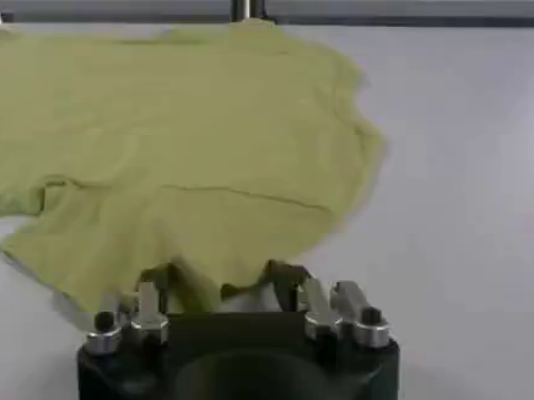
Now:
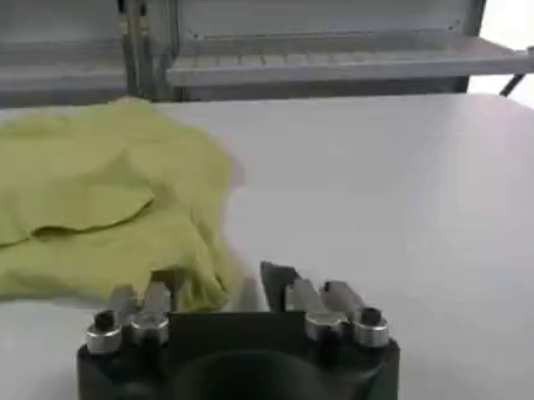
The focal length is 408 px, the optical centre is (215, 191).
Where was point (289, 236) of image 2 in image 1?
[408, 124]
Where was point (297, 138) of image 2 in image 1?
[408, 59]
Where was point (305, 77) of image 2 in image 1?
[401, 12]
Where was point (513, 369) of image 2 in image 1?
out of view
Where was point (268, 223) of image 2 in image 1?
[391, 116]
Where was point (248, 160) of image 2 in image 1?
[368, 73]
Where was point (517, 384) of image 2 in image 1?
out of view
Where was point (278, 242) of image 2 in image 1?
[400, 127]
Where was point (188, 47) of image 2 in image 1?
out of view
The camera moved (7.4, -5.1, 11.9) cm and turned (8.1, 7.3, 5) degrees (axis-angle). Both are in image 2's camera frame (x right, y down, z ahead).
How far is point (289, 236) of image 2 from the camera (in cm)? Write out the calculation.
In image 1: (408, 124)
Lens distortion: small
Without the rotation = (408, 124) rotated by (-8.1, -7.3, -5) degrees = (342, 171)
Disparity in y = 171 − 236 = -65 px
Pixels from centre = 171 − 191 = -20 px
Depth = (focal length × move down − pixels from centre × move ahead) / disparity = (408 × (-5.1) − (-20) × 11.9) / (-65) = (-2080.8 − (-238)) / (-65) = -1842.8 / (-65) = 28.4 cm
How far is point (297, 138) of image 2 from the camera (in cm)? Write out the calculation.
In image 1: (408, 59)
Lens distortion: small
Without the rotation = (408, 59) rotated by (-8.1, -7.3, -5) degrees = (334, 112)
Disparity in x = 334 − 297 = 37 px
Pixels from centre = 334 − 215 = 119 px
Depth = (focal length × move right − pixels from centre × move ahead) / disparity = (408 × 7.4 − 119 × 11.9) / 37 = (3019.2 − 1416.1) / 37 = 1603.1 / 37 = 43.3 cm
